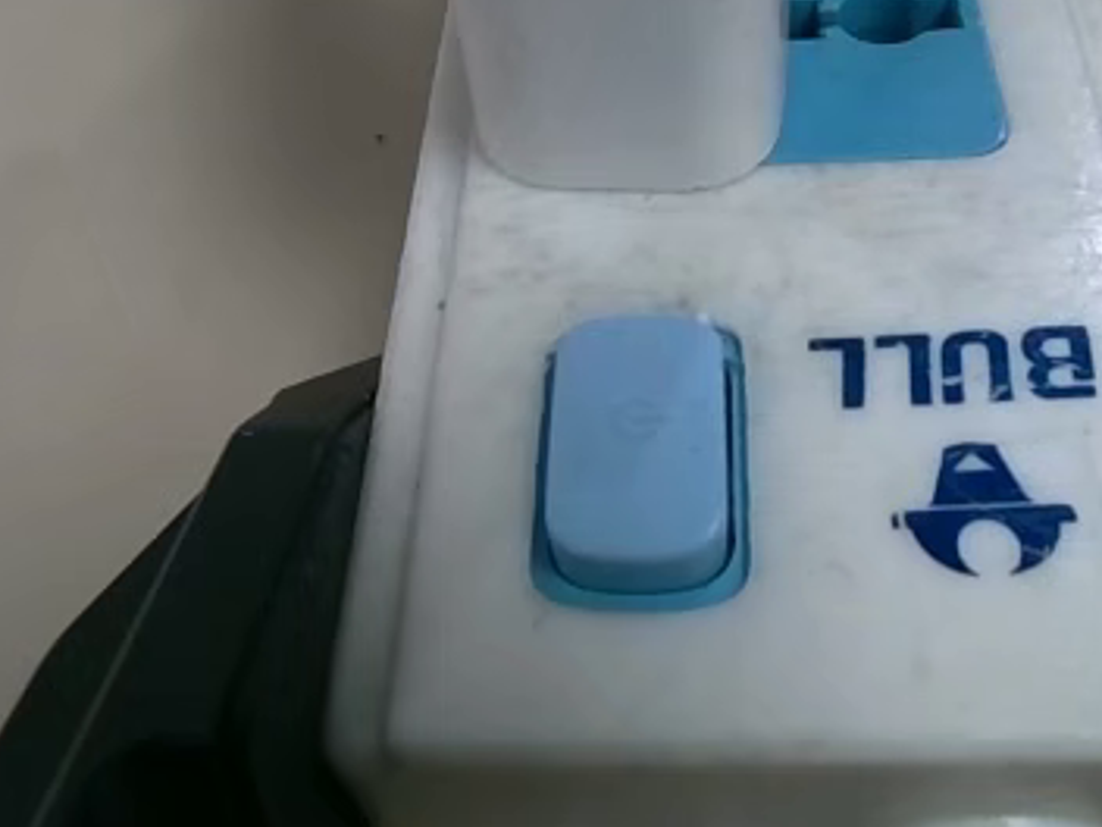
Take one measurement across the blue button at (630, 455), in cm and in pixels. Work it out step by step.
True span ~ 1.1 cm
Edge pixels: (543, 455), (731, 455)
Apparent span = 731 - 543 = 188 px
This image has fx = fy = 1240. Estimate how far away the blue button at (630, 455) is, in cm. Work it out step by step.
Depth = focal length * true span / apparent span = 1240 * 1.1 / 188 = 7.3 cm
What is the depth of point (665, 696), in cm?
6.7
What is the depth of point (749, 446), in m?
0.08
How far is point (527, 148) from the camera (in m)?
0.09
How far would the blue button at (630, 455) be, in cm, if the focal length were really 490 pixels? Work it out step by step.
Depth = focal length * true span / apparent span = 490 * 1.1 / 188 = 2.9 cm
